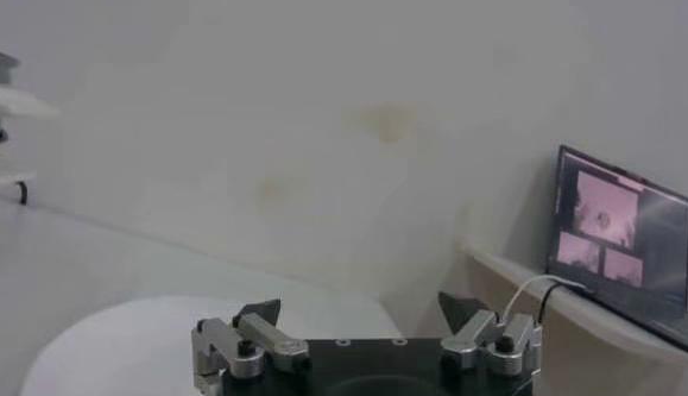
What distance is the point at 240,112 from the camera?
66.3 cm

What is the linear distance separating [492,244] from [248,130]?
20.87 inches

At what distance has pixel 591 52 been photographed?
79.2cm

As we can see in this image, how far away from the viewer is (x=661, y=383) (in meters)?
0.926

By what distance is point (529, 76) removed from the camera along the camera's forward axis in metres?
0.770

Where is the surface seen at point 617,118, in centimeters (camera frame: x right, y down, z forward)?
(57.7, -16.7, 82.8)

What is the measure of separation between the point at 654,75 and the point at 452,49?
0.469 meters

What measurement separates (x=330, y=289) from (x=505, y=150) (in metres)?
0.438

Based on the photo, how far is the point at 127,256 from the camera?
559 millimetres

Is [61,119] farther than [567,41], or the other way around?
[567,41]

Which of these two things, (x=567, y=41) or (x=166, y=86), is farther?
(x=567, y=41)

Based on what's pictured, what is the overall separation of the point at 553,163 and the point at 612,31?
0.286 meters

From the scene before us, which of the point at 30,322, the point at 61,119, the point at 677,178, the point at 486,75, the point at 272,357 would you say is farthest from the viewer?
the point at 677,178

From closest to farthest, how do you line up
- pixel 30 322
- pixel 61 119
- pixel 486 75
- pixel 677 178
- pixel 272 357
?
pixel 272 357
pixel 30 322
pixel 61 119
pixel 486 75
pixel 677 178

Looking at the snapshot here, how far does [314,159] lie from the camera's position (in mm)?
702

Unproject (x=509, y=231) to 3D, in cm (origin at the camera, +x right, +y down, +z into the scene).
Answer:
(34.2, 6.9, 81.1)

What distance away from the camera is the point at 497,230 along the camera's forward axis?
805mm

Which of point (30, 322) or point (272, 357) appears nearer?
point (272, 357)

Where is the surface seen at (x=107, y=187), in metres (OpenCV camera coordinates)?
(-0.382, -0.017, 0.634)

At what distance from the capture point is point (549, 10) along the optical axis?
760 millimetres

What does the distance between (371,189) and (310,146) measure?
0.449ft

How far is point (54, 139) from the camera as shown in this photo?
60.9 centimetres

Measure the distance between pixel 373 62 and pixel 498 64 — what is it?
247mm
